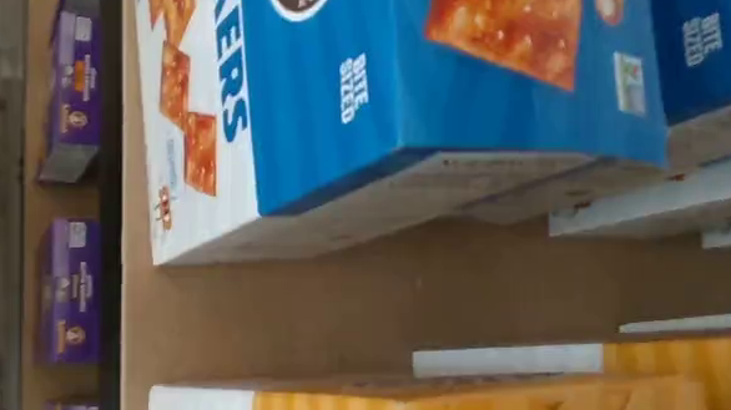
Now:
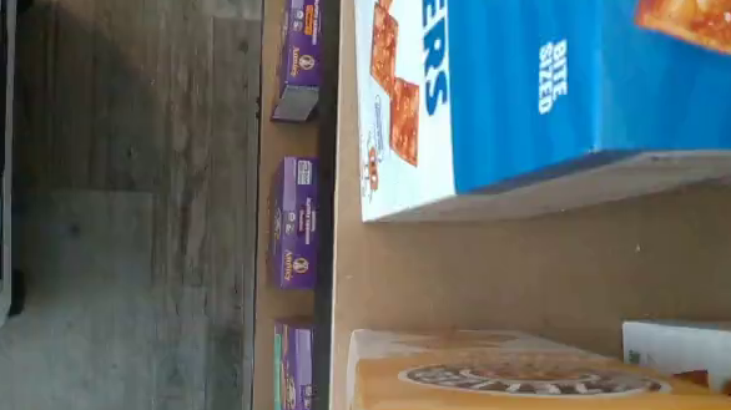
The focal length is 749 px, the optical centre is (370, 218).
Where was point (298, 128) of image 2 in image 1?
[70, 190]
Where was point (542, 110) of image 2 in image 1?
[344, 120]
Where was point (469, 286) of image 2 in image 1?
[268, 326]
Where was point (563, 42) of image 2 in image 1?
[362, 56]
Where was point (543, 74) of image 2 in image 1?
[344, 87]
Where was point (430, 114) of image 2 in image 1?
[230, 141]
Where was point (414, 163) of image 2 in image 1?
[213, 193]
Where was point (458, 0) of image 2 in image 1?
[254, 30]
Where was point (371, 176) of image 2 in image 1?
[163, 216]
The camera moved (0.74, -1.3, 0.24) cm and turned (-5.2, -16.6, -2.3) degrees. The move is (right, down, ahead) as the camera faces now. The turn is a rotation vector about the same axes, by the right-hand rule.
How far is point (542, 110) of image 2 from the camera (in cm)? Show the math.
Match in image 1: (344, 120)
Lens distortion: small
Corrected for the turn = (344, 120) rotated by (5.2, 16.6, 2.3) degrees = (572, 48)
Shift in y = 48 - 110 = -62 px
Pixels from centre = 48 - 218 = -170 px
Depth = (focal length * move down - pixels from centre * move ahead) / shift = (749 * (-1.3) - (-170) * 0.24) / (-62) = (-973.7 - (-40.8)) / (-62) = -932.9 / (-62) = 15.0 cm
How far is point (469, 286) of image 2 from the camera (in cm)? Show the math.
Match in image 1: (268, 326)
Lens distortion: small
Corrected for the turn = (268, 326) rotated by (5.2, 16.6, 2.3) degrees = (484, 257)
Shift in y = 257 - 286 = -29 px
Pixels from centre = 257 - 218 = 39 px
Depth = (focal length * move down - pixels from centre * move ahead) / shift = (749 * (-1.3) - 39 * 0.24) / (-29) = (-973.7 - 9.36) / (-29) = -983.06 / (-29) = 33.9 cm
